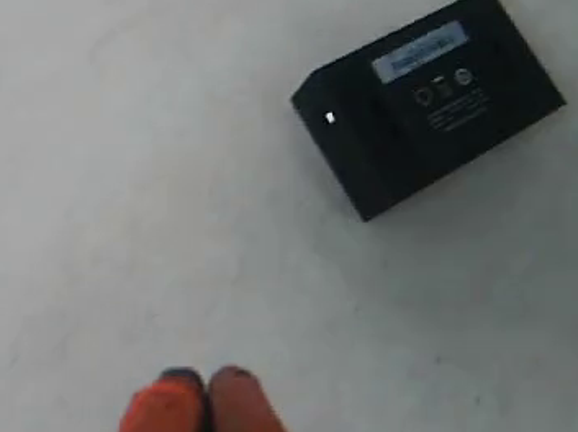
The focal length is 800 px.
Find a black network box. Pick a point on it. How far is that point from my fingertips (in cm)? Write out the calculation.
Where the fingertips would meet: pixel (213, 427), depth ≈ 12.0 cm
Black network box: pixel (413, 105), depth ≈ 26.7 cm
Forward = object depth - fingertip depth = 26.7 - 12.0 = 14.7 cm
Right of the fingertips ≈ 6.8 cm
Down from the fingertips ≈ -6.7 cm
Distance = √(forward² + right² + down²) = √(14.7² + 6.8² + (-6.7)²) = 17.5 cm
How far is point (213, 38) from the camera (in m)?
0.29
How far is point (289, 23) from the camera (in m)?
0.30
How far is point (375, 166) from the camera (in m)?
0.26
